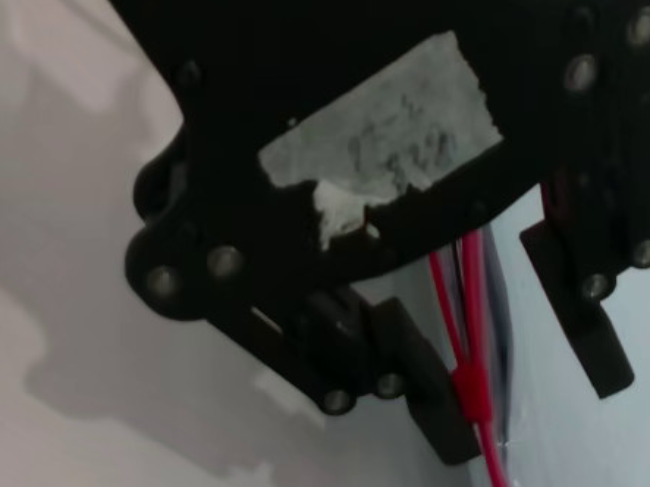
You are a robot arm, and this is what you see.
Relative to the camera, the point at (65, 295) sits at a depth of 210 mm.
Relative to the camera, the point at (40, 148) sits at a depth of 214 mm.
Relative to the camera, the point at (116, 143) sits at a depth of 226 mm.
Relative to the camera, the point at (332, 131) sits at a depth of 124 mm.
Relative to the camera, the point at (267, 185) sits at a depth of 129 mm.
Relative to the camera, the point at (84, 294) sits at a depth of 212 mm.
